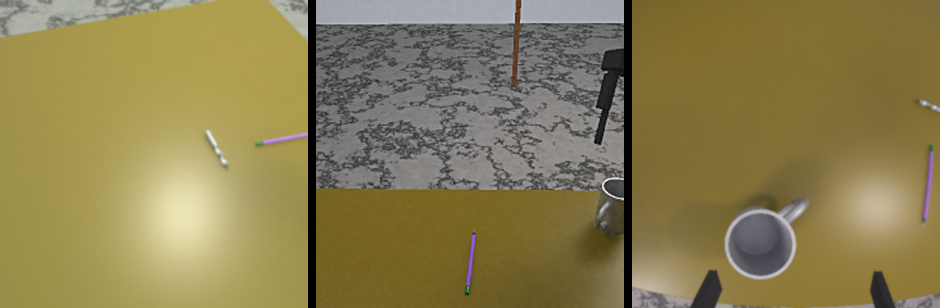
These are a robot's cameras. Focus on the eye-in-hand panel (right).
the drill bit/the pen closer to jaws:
The pen
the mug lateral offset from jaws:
0.05 meters to the left
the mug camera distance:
0.29 meters
